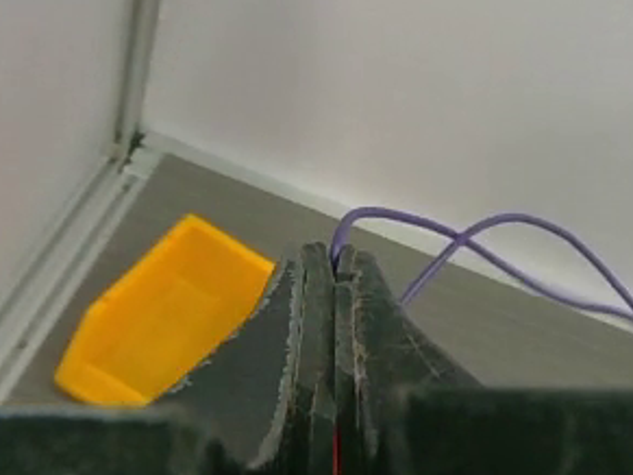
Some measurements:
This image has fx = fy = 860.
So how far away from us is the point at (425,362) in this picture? Around 9.5 centimeters
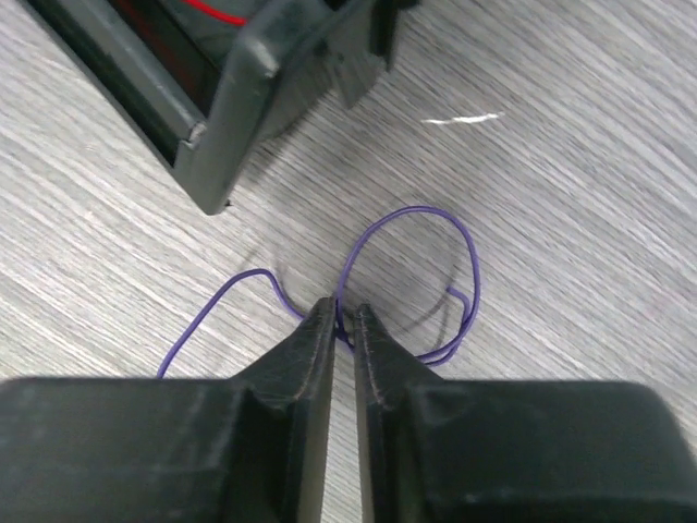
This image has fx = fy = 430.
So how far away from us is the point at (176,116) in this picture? Around 9.9 centimeters
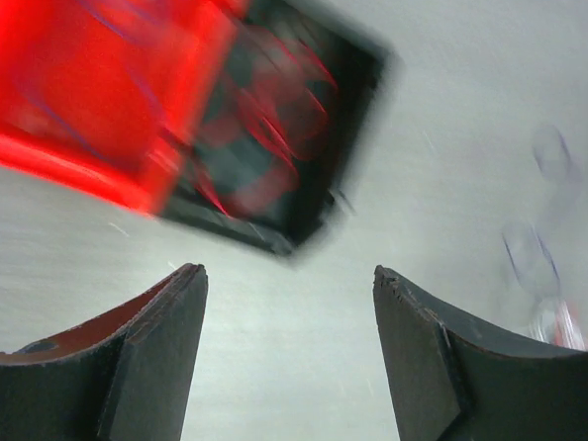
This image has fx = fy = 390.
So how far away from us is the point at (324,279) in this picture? Around 37.2 centimeters
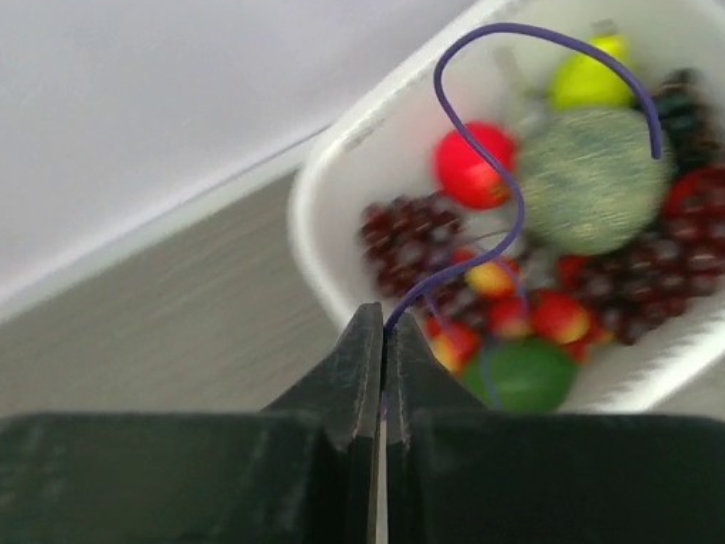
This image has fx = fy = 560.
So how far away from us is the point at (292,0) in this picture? Around 44.8 centimeters
